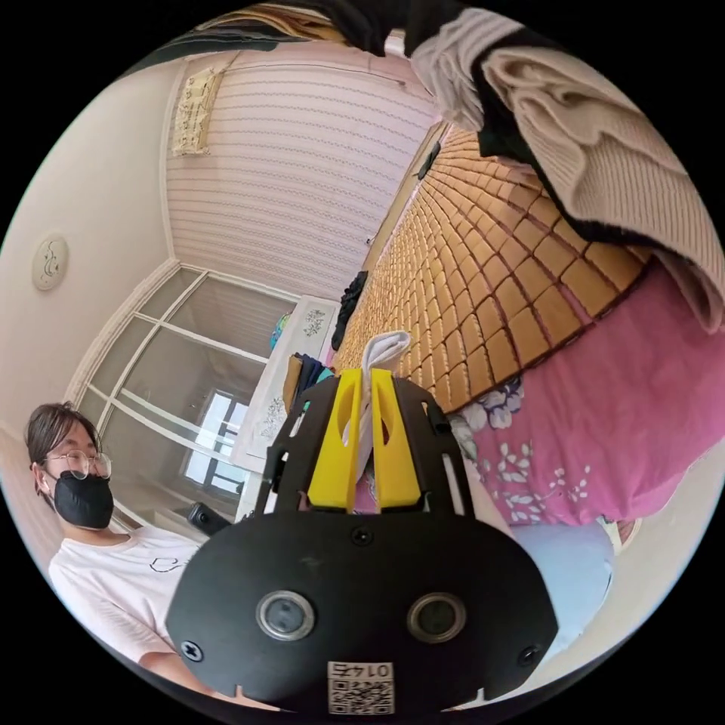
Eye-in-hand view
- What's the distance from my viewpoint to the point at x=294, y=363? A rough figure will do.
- ~1015 millimetres
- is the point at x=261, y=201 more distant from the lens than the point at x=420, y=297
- yes
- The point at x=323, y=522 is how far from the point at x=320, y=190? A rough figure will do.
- ~1906 millimetres
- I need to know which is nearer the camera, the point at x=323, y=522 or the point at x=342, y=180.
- the point at x=323, y=522
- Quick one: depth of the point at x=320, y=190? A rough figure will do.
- ~1276 millimetres
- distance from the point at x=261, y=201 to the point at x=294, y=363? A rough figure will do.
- ~1507 millimetres
